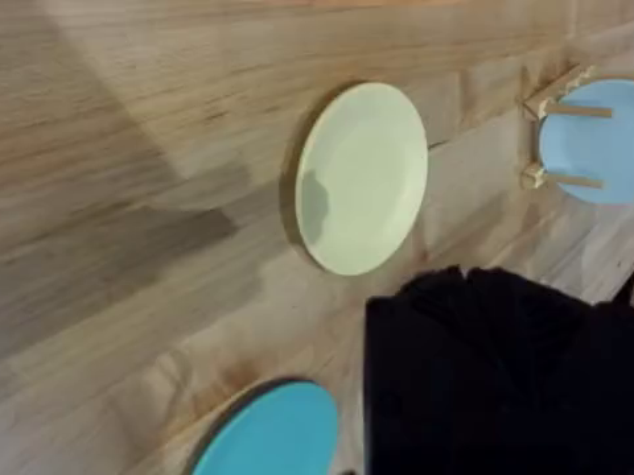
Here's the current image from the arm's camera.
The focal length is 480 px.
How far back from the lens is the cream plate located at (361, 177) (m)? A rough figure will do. Approx. 0.29 metres
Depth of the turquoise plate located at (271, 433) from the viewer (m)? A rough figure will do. Approx. 0.28 metres
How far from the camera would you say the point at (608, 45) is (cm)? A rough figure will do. Approx. 52 centimetres
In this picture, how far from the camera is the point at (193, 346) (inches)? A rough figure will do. Approx. 9 inches
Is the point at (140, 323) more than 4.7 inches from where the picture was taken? Yes
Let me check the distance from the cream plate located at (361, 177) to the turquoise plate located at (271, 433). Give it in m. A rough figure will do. Approx. 0.16 metres
